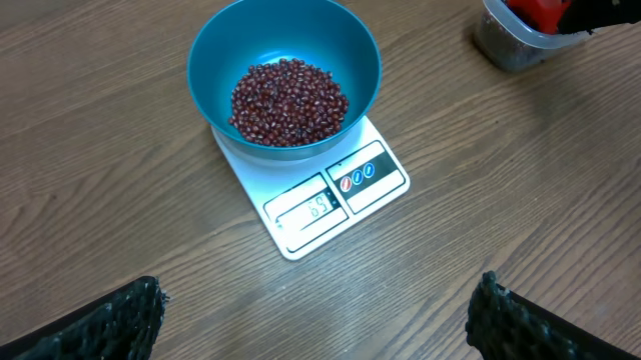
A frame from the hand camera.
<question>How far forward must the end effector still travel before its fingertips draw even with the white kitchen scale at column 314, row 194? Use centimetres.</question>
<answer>~21.7 cm.</answer>
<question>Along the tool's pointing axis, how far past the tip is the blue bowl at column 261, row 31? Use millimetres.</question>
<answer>~297 mm.</answer>
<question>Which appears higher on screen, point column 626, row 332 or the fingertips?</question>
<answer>The fingertips.</answer>
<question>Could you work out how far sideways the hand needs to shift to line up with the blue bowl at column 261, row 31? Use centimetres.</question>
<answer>6.2 cm to the left.</answer>
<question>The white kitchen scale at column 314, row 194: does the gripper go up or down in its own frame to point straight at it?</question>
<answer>Down.</answer>
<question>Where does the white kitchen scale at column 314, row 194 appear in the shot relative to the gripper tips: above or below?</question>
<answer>Above.</answer>
